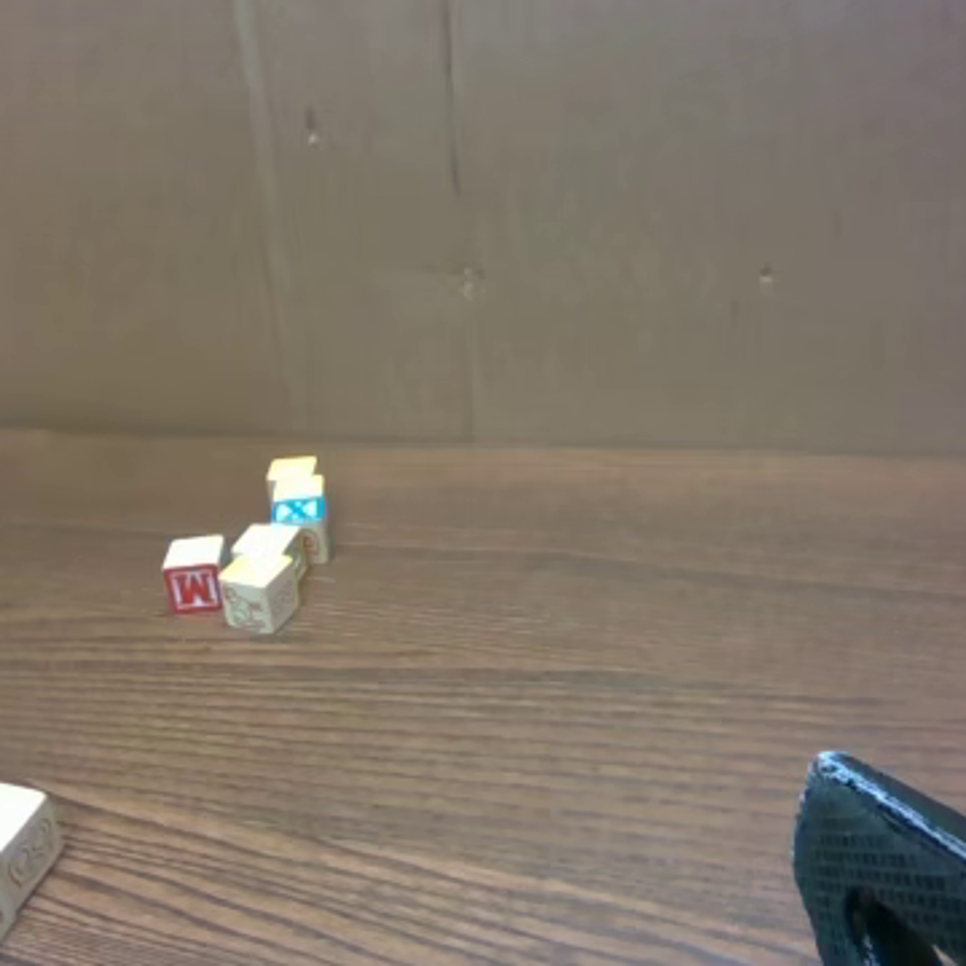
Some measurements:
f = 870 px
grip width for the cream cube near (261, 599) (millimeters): 38
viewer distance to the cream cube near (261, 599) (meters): 0.444
